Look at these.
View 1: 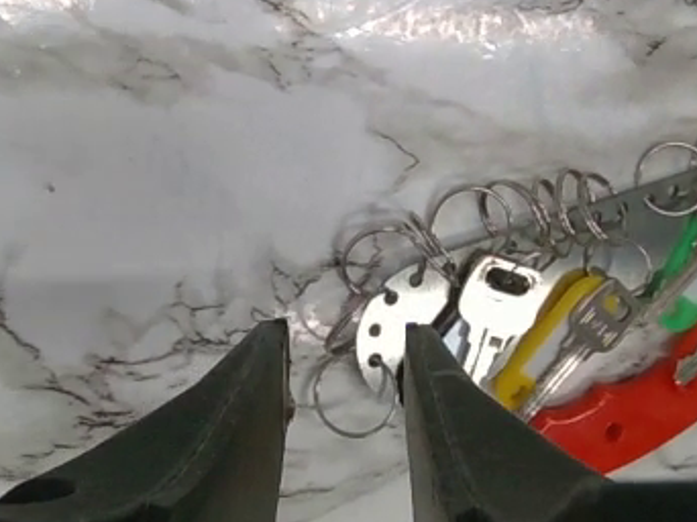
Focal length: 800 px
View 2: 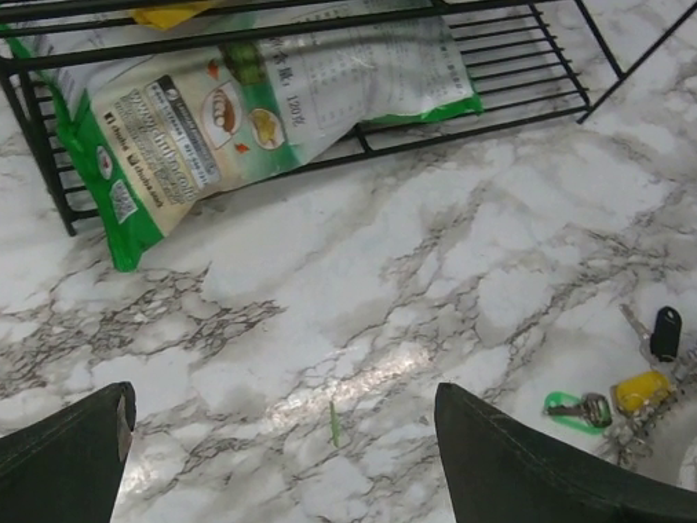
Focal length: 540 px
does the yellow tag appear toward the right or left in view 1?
Right.
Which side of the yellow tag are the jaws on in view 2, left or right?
Right.
